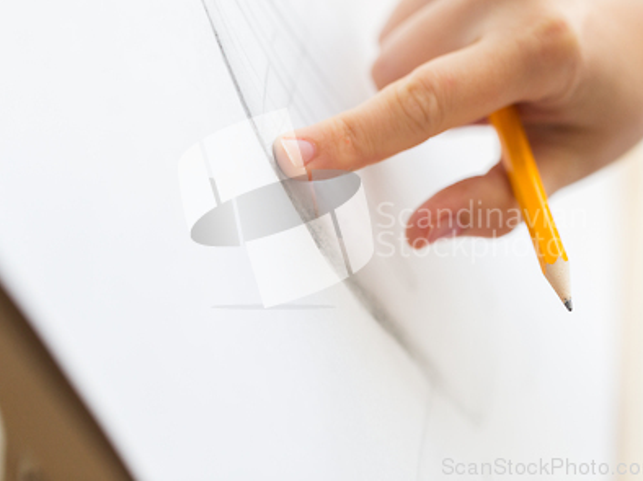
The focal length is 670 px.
Grasp planning: width of the yellow pencil?
0.3 in
